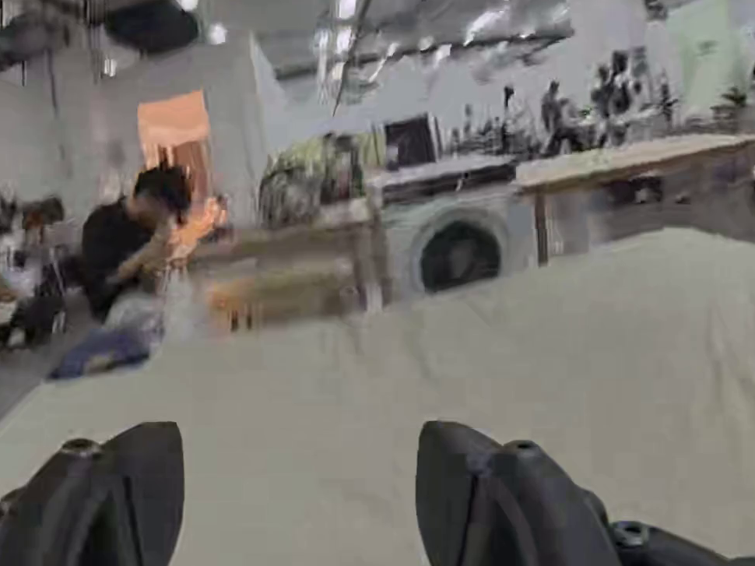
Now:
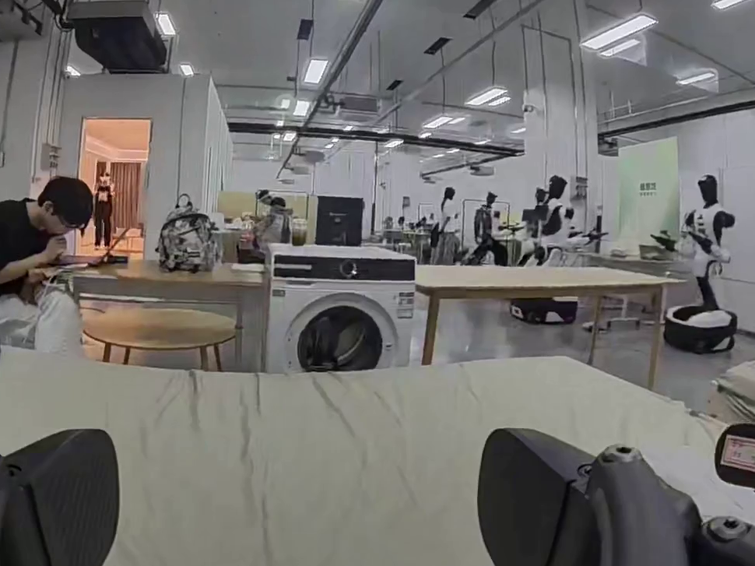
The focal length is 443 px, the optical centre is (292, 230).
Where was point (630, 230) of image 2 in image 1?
[699, 93]
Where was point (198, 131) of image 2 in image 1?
[249, 90]
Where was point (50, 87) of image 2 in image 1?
[94, 89]
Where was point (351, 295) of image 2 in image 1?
[460, 209]
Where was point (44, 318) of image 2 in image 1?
[168, 305]
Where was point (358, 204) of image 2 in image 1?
[422, 123]
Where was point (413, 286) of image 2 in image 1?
[517, 187]
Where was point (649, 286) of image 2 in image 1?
[730, 147]
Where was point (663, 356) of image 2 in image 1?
out of view
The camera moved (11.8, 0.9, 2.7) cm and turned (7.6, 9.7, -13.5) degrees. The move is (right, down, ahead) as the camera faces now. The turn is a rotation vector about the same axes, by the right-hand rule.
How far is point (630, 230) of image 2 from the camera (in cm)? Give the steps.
In image 1: (699, 93)
Lens distortion: too large to triangulate
Estimated depth ≈ 441.7 cm
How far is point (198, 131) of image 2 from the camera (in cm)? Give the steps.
In image 1: (249, 90)
Lens distortion: small
Without the rotation = (249, 90) rotated by (-7.6, -9.7, 13.5) degrees = (202, 135)
Parallax in x = 202 − 198 = 4 px, too small to triangulate
Estimated depth ≈ 660.2 cm
